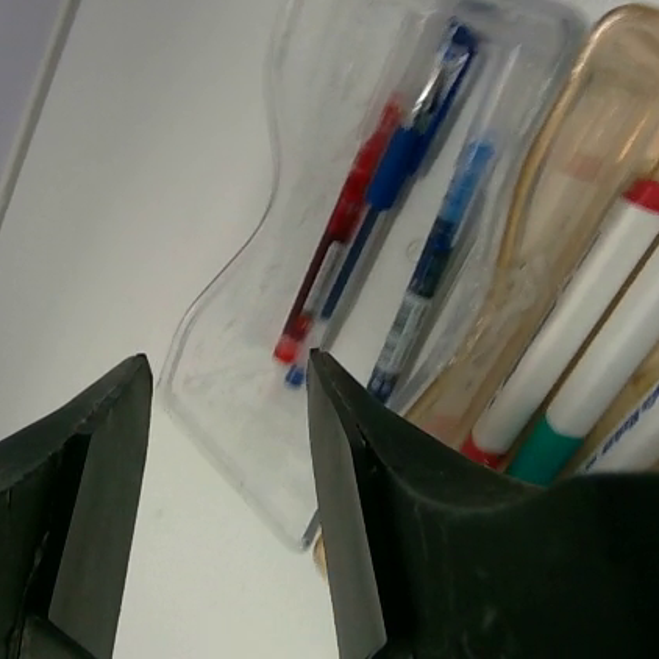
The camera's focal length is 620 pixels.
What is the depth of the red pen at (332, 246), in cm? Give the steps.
True span ~ 11.5 cm
Endpoints: (284, 361), (394, 100)
Span in the image = sqrt((394 - 284)**2 + (361 - 100)**2) = 283 px
Distance from the camera = focal length * true span / span in the image = 620 * 11.5 / 283 = 25.2 cm
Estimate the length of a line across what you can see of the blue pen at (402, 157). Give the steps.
True span ~ 15.3 cm
Endpoints: (286, 379), (469, 31)
Span in the image = sqrt((469 - 286)**2 + (379 - 31)**2) = 393 px
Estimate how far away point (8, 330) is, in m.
0.477
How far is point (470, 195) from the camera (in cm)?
19.9
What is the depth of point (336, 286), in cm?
24.5
